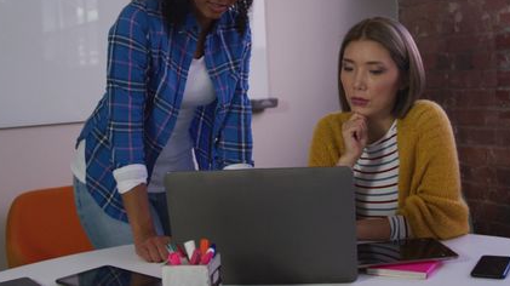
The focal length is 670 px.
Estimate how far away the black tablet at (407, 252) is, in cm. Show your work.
Endpoints: (357, 260), (455, 251)
Actual span ≈ 18.3 cm
Span in pixels = √((455 − 357)² + (260 − 251)²) = 98 px
Depth = focal length × actual span / span in pixels = 670 × 18.3 / 98 = 125.1 cm
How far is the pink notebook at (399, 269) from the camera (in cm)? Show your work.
Endpoints: (366, 269), (437, 269)
Actual span ≈ 12.3 cm
Span in pixels = 437 − 366 = 71 px
Depth = focal length × actual span / span in pixels = 670 × 12.3 / 71 = 116.1 cm
